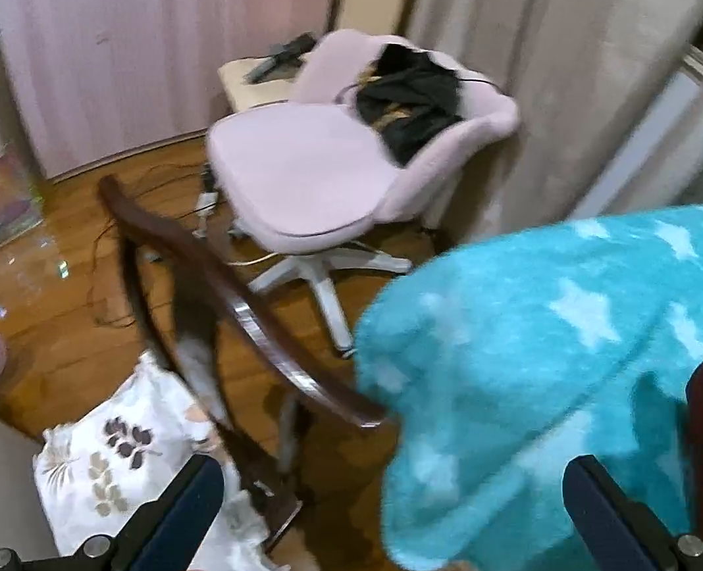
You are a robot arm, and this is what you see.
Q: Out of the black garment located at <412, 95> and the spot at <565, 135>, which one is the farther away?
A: When the black garment located at <412, 95> and the spot at <565, 135> are compared by camera distance, the farther is the black garment located at <412, 95>.
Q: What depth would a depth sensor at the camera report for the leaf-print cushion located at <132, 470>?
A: The leaf-print cushion located at <132, 470> appears at a camera distance of 44.1cm.
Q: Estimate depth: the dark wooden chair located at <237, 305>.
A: In this image, the depth of the dark wooden chair located at <237, 305> is roughly 25.5cm.
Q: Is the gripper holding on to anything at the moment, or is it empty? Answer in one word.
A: Empty
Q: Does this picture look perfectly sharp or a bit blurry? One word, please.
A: Blurry
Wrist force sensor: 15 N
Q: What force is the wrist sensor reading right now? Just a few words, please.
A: It reads 15 N
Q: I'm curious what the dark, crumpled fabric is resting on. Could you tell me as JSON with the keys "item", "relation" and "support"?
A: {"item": "dark crumpled fabric", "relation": "on", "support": "pink swivel chair"}
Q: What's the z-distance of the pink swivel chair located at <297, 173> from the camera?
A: Measured from the camera, the pink swivel chair located at <297, 173> is 73.2cm away.
